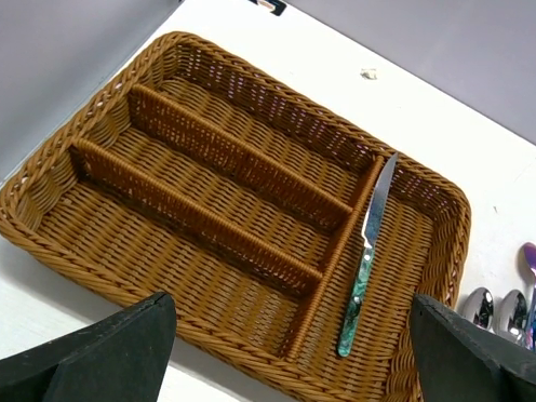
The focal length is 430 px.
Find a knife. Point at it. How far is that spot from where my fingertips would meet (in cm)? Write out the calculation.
Where the fingertips would meet: at (291, 302), depth ≈ 14.9 cm
Knife: at (375, 210), depth ≈ 46.3 cm
Ahead = object depth − fingertip depth = 46.3 − 14.9 = 31.4 cm
Right of the fingertips ≈ 8.1 cm
Down from the fingertips ≈ -6.5 cm
Distance = √(ahead² + right² + down²) = √(31.4² + 8.1² + (-6.5)²) = 33.1 cm
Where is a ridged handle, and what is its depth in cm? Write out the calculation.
Location: (347, 337)
Edges: (342, 356), (369, 248)
Size in pixels = √((369 − 342)² + (356 − 248)²) = 111 px
Real size ≈ 11.6 cm
Distance = focal length × real size / size in pixels = 430 × 11.6 / 111 = 44.9 cm
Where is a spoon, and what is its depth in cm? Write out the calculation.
Location: (479, 307)
Edges: (467, 299), (493, 312)
Size in pixels = √((493 − 467)² + (312 − 299)²) = 29 px
Real size ≈ 3.3 cm
Distance = focal length × real size / size in pixels = 430 × 3.3 / 29 = 48.9 cm
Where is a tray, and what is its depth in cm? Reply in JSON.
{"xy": [200, 183], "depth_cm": 45.0}
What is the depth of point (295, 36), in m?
0.603
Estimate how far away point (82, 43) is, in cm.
46.8
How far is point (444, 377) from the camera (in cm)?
11.1
